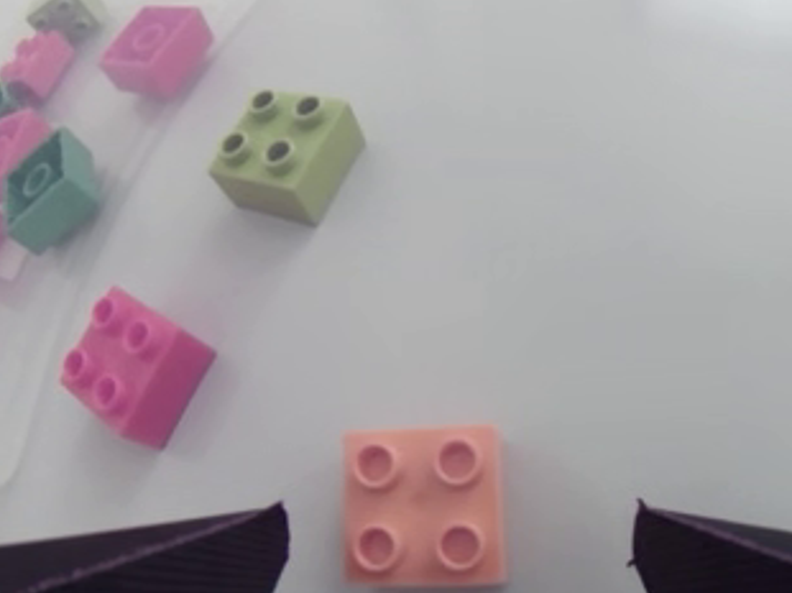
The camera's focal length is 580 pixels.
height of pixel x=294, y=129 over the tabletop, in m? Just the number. 0.019
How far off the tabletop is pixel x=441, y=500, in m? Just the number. 0.019
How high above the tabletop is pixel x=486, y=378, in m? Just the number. 0.000
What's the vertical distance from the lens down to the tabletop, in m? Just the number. 0.129
